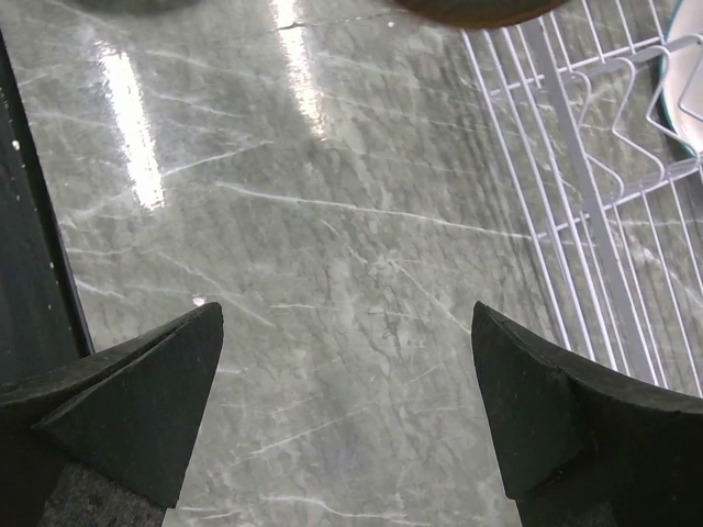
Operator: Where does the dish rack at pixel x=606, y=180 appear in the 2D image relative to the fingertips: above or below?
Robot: above
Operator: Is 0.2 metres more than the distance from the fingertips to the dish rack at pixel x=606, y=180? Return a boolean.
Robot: false
